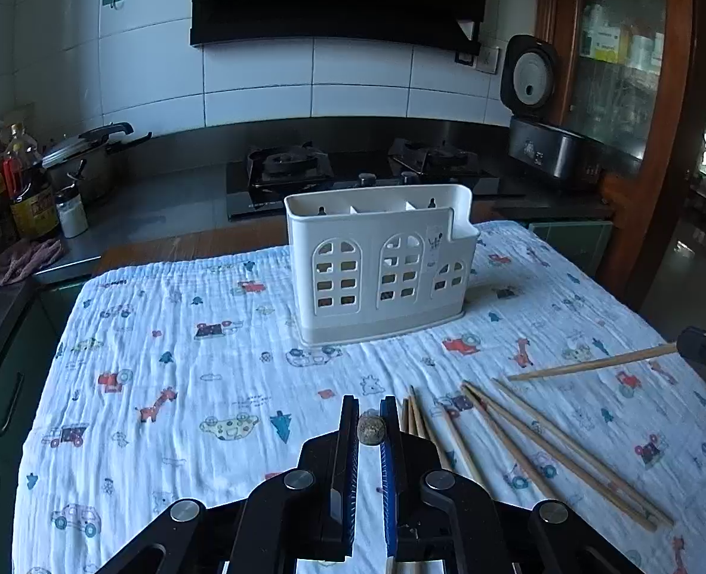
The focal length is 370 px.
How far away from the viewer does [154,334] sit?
382mm

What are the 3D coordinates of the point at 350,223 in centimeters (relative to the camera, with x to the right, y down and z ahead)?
(-0.2, -5.4, 30.9)

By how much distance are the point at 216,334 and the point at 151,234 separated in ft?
1.24

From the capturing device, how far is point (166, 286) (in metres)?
0.46

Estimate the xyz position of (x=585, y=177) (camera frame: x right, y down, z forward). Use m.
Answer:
(0.718, -0.359, 0.952)

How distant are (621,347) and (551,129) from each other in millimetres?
809

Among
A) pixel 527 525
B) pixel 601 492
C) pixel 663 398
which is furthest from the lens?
pixel 663 398

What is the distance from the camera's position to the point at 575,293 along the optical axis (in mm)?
479

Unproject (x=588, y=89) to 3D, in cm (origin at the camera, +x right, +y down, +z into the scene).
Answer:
(84.0, -74.7, 100.1)

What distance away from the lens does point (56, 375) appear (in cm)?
31.4

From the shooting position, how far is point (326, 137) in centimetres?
109.9

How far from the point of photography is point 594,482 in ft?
0.75

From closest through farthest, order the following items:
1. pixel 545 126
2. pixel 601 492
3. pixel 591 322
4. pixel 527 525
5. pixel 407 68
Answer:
pixel 527 525, pixel 601 492, pixel 591 322, pixel 545 126, pixel 407 68

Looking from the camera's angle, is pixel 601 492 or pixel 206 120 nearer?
pixel 601 492

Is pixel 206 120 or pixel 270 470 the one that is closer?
pixel 270 470

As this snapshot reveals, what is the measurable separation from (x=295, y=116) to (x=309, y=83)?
0.374ft

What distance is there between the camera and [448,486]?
0.07 m

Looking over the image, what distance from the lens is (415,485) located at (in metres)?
0.07

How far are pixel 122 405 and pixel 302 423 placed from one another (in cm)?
18.4

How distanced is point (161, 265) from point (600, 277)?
126.2 centimetres

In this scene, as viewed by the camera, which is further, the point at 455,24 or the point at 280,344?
the point at 455,24

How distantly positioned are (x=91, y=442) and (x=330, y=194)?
33.2 cm

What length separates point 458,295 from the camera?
0.40 m
